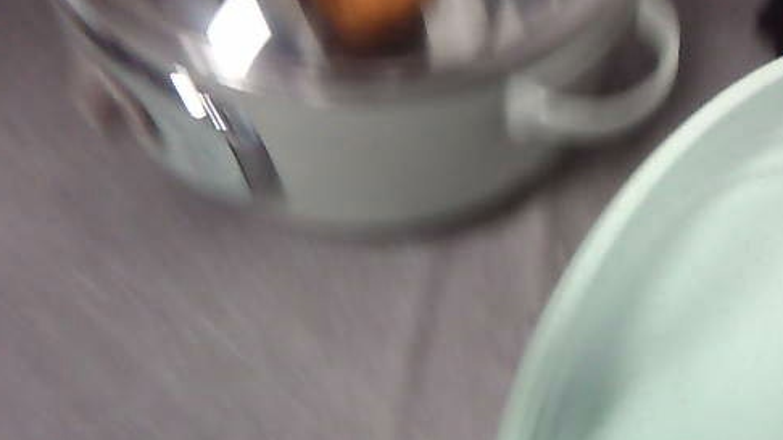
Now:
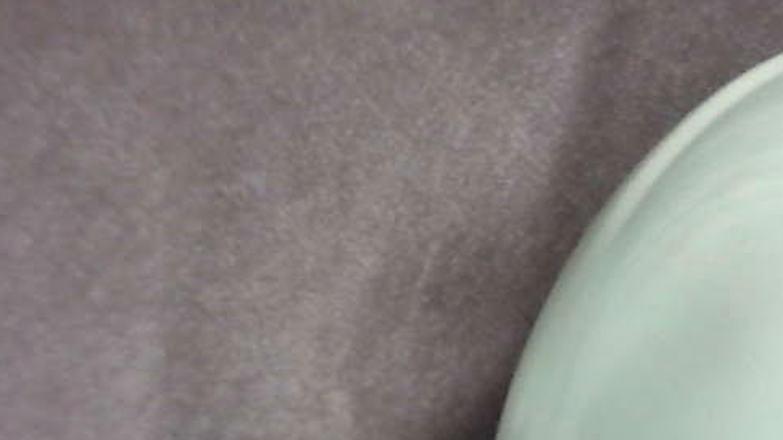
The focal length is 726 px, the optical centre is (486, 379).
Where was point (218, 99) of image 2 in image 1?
[214, 415]
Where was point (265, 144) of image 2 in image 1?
[237, 432]
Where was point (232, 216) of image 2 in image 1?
out of view
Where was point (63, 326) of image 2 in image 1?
out of view
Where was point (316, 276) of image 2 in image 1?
out of view
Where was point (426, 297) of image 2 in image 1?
out of view
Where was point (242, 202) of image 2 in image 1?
out of view
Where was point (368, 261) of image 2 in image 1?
out of view
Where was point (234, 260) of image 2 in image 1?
out of view
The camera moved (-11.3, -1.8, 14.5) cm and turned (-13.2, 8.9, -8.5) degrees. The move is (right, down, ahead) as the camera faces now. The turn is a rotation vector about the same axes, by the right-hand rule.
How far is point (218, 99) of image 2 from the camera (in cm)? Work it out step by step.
Match in image 1: (214, 415)
Lens distortion: small
With the camera's turn undone = (214, 415) rotated by (13.2, -8.9, 8.5) degrees = (79, 189)
Parallax in x = 79 - 218 = -139 px
Pixels from centre = 79 - 486 = -407 px
Depth = (focal length * move right - pixels from centre * move ahead) / parallax = (726 * (-11.3) - (-407) * 14.5) / (-139) = (-8203.8 - (-5901.5)) / (-139) = -2302.3 / (-139) = 16.6 cm
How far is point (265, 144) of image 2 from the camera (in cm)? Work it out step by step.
Match in image 1: (237, 432)
Lens distortion: small
With the camera's turn undone = (237, 432) rotated by (13.2, -8.9, 8.5) degrees = (105, 212)
Parallax in x = 105 - 265 = -160 px
Pixels from centre = 105 - 486 = -381 px
Depth = (focal length * move right - pixels from centre * move ahead) / parallax = (726 * (-11.3) - (-381) * 14.5) / (-160) = (-8203.8 - (-5524.5)) / (-160) = -2679.3 / (-160) = 16.7 cm
